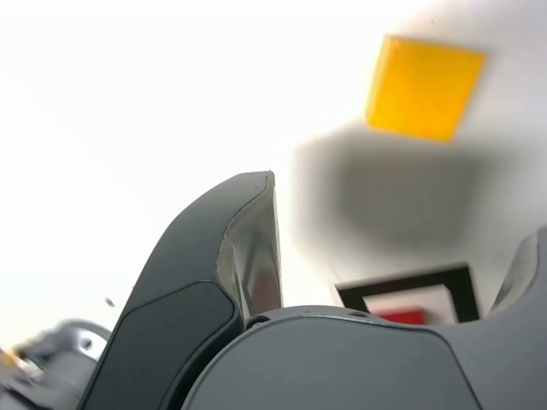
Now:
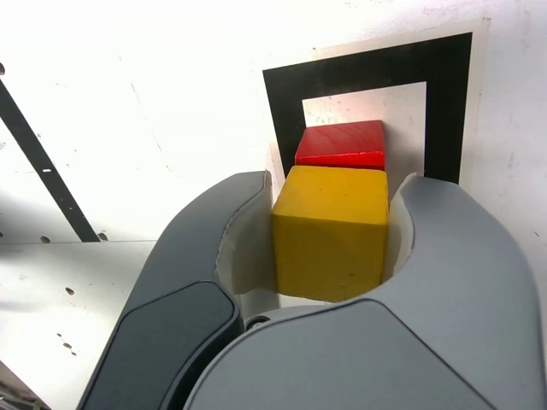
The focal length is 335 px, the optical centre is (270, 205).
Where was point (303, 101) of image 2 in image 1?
[363, 297]
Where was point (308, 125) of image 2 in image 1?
[369, 309]
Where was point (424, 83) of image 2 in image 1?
[442, 284]
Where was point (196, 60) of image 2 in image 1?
[289, 280]
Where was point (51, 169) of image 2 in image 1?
hidden
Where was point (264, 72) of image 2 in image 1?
[335, 284]
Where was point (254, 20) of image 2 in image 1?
[326, 261]
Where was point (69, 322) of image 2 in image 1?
out of view
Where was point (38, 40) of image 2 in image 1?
hidden
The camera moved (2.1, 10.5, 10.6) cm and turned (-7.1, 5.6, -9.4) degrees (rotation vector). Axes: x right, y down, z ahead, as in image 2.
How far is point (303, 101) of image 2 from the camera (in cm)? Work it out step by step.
Match in image 1: (363, 297)
Lens distortion: small
With the camera's turn undone = (363, 297) rotated by (7.1, -5.6, 9.4) degrees = (315, 263)
Shift in y = 263 − 101 = 162 px
Pixels from centre = 263 − 205 = 58 px
Depth = (focal length × move down − pixels from centre × move ahead) / shift = (335 × 10.5 − 58 × 10.6) / 162 = (3517.5 − 614.8) / 162 = 2902.7 / 162 = 17.9 cm
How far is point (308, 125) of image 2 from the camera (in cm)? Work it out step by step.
Match in image 1: (369, 309)
Lens distortion: small
With the camera's turn undone = (369, 309) rotated by (7.1, -5.6, 9.4) degrees = (318, 275)
Shift in y = 275 − 125 = 150 px
Pixels from centre = 275 − 205 = 70 px
Depth = (focal length × move down − pixels from centre × move ahead) / shift = (335 × 10.5 − 70 × 10.6) / 150 = (3517.5 − 742) / 150 = 2775.5 / 150 = 18.5 cm
